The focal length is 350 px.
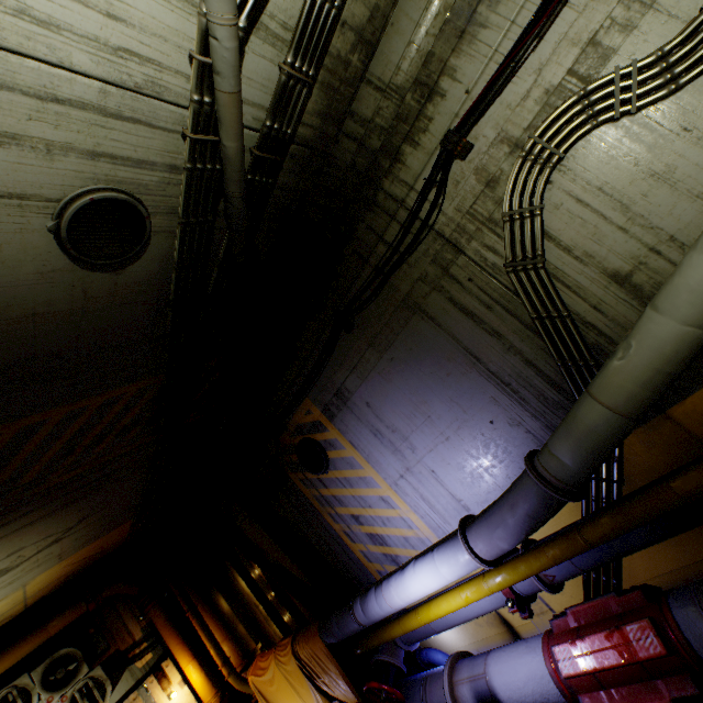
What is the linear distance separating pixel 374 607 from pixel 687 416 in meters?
5.07

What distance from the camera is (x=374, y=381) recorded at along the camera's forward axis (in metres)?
6.00

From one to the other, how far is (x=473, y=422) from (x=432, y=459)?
3.41ft

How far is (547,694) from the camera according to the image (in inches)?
166

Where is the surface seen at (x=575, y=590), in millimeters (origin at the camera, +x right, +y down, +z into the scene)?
(3192, 3412, 5020)

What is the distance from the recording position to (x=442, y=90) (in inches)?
170

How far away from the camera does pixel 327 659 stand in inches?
265

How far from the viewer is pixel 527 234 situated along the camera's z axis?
4148mm

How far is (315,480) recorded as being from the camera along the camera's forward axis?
24.6 feet

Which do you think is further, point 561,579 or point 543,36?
point 561,579

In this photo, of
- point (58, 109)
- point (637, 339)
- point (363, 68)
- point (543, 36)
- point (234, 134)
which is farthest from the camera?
point (363, 68)

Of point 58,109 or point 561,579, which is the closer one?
point 58,109

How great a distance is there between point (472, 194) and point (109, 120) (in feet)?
12.6

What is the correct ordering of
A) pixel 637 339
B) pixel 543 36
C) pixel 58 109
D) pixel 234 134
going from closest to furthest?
pixel 58 109, pixel 637 339, pixel 234 134, pixel 543 36

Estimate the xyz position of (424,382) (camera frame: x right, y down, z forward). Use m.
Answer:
(1.14, 0.49, 5.48)

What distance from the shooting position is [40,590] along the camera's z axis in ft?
27.0

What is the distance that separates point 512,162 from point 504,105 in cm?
61

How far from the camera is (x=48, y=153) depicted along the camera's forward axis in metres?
2.70

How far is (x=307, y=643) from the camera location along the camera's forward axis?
700 centimetres

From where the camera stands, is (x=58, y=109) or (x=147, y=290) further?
(x=147, y=290)

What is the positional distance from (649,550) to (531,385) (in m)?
2.45

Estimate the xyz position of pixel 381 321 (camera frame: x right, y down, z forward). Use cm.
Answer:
(48, -48, 562)

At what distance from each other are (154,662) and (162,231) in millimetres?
11139
